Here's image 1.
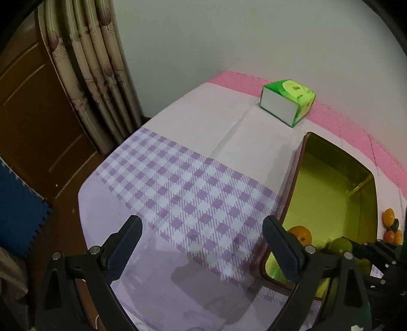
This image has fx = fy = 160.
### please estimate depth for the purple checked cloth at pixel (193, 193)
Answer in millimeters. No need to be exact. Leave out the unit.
217

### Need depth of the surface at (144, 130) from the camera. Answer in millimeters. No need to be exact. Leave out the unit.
301

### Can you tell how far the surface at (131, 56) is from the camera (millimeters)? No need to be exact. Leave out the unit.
653

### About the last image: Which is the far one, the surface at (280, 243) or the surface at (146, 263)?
surface at (146, 263)

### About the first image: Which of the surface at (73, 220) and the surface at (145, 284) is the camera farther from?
surface at (73, 220)

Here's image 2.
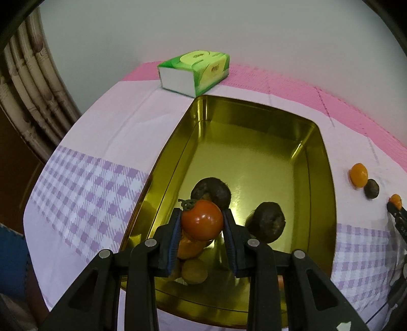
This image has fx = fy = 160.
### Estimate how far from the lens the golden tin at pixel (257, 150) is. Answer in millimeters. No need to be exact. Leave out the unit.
203

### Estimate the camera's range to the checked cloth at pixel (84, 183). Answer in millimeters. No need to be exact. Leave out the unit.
185

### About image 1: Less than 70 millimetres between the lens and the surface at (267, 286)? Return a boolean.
False

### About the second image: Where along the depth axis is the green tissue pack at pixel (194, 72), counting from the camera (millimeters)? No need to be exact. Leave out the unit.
230

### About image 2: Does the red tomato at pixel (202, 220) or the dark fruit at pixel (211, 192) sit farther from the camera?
dark fruit

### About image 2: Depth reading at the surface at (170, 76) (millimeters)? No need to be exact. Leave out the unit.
263

